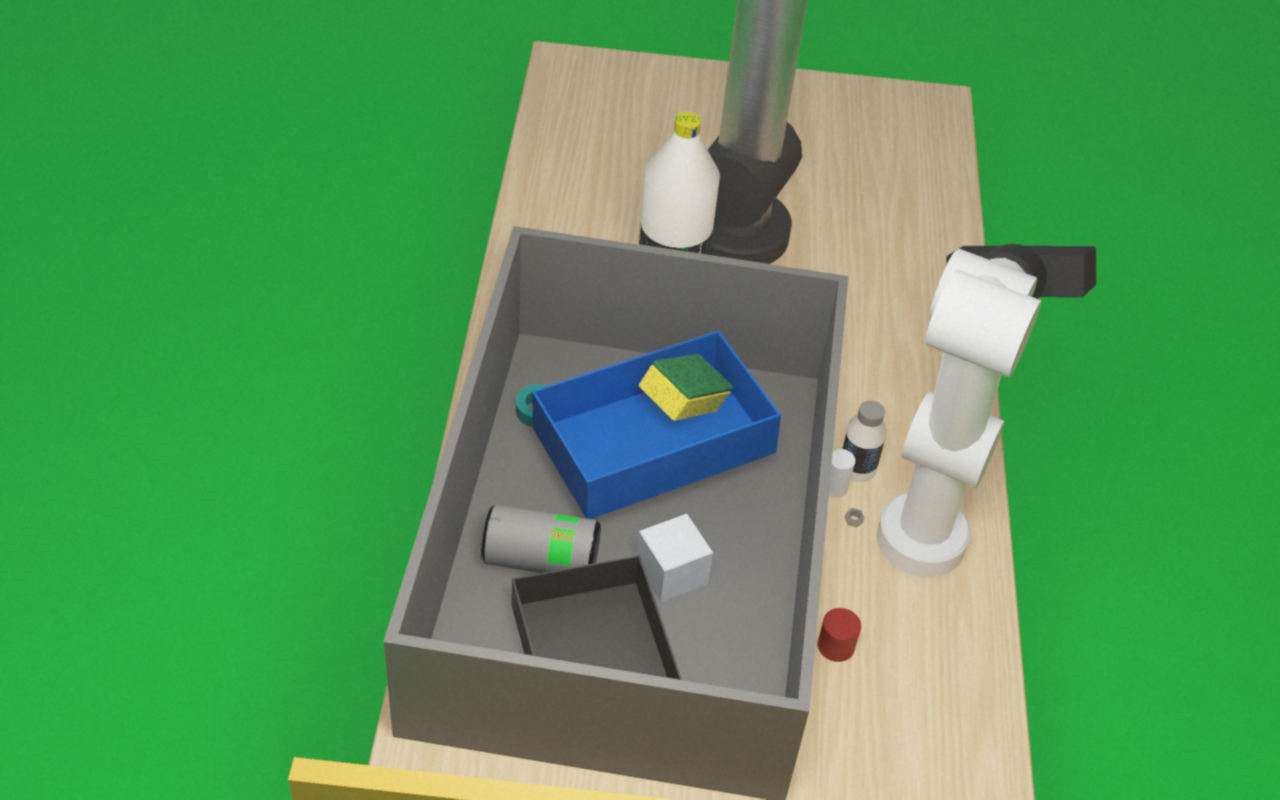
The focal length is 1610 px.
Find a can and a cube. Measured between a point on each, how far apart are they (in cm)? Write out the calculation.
Can: pixel (538, 540), depth ~ 172.4 cm
Cube: pixel (674, 557), depth ~ 172.1 cm
Difference in the image plane ~ 14.7 cm
Depth difference = 172.4 - 172.1 = 0.3 cm
Total distance = sqrt(difference in the image plane**2 + depth difference**2) = sqrt(14.7**2 + 0.3**2) = 14.7 cm
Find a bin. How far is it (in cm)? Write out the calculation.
Pixel: (639, 439)
Opposite edges: (551, 458), (758, 385)
Size in the image = sqrt((758 - 551)**2 + (458 - 385)**2) = 219 px
Physical size ~ 25.4 cm
Distance from the camera = focal length * physical size / size in the image = 1610 * 25.4 / 219 = 186.7 cm
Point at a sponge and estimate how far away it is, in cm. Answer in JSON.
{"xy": [685, 386], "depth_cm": 180.1}
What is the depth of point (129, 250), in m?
3.187
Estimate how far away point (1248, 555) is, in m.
2.843
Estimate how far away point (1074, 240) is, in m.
3.395
